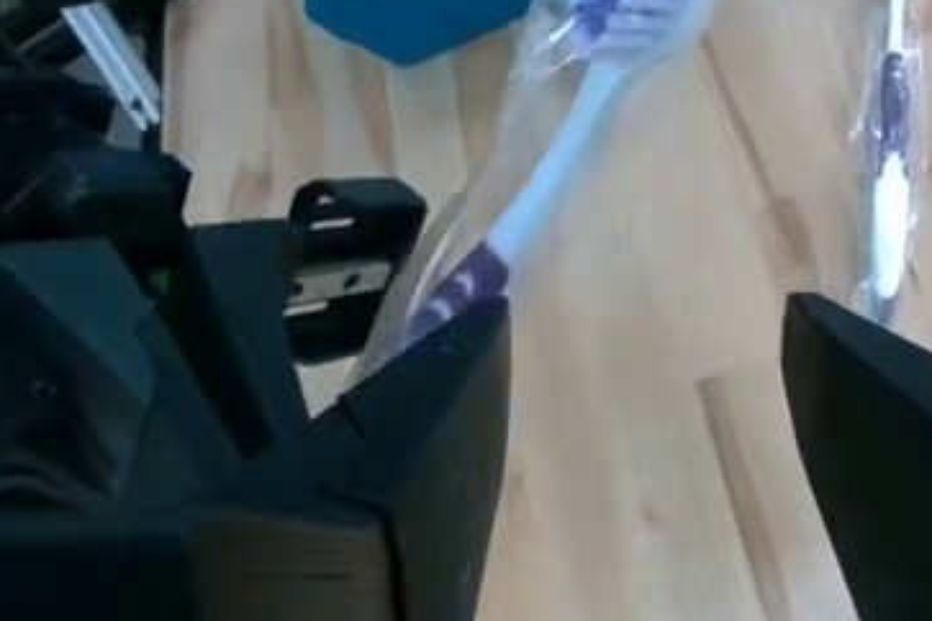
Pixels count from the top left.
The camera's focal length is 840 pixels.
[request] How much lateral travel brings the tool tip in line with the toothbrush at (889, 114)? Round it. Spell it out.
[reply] right by five inches
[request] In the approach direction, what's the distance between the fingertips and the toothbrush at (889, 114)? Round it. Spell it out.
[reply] ten inches
